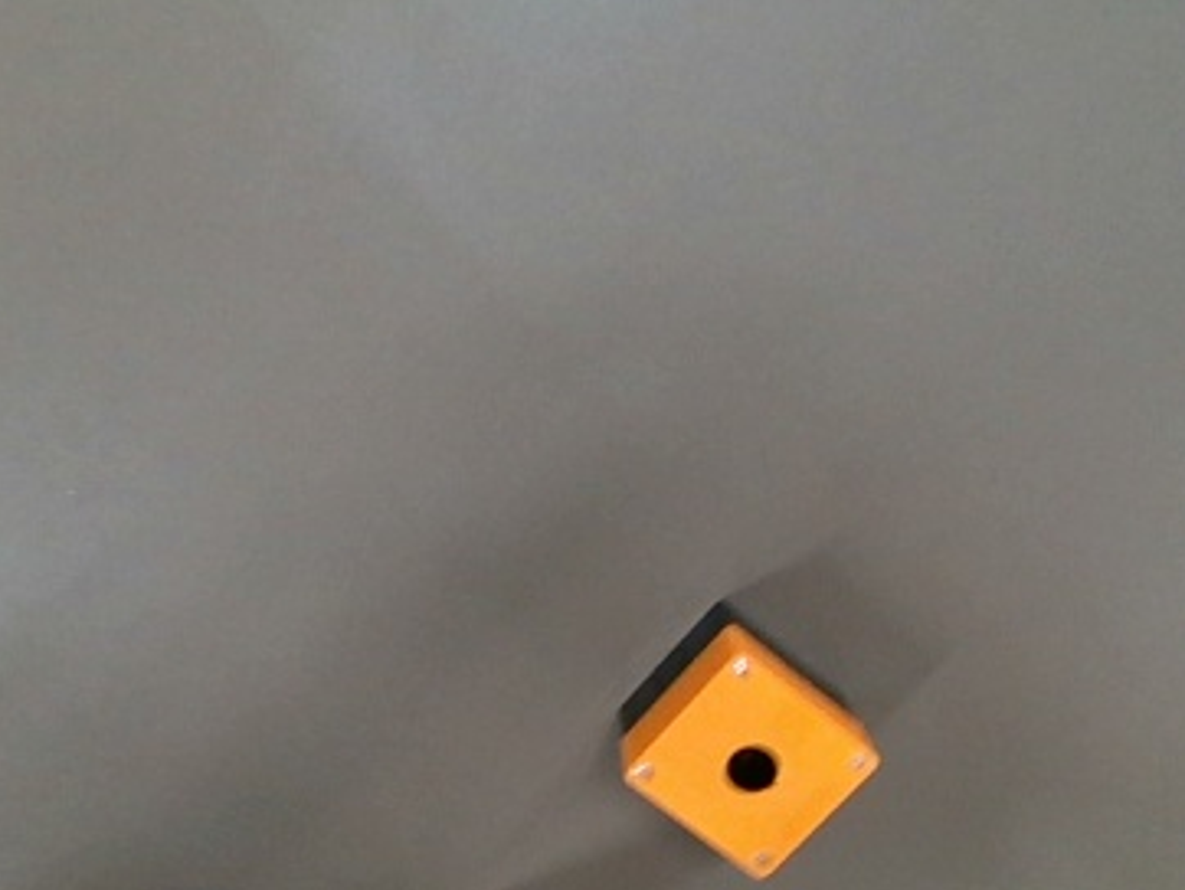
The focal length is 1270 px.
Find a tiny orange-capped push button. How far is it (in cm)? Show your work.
Pixel: (751, 757)
Opposite edges: (675, 820), (804, 676)
Apparent size = sqrt((804 - 675)^2 + (820 - 676)^2) = 193 px
Physical size ≈ 7.9 cm
Distance from the camera = focal length * physical size / apparent size = 1270 * 7.9 / 193 = 52.0 cm
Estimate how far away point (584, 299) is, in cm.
51.4
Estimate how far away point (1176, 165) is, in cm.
49.7
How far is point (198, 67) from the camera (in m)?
0.487
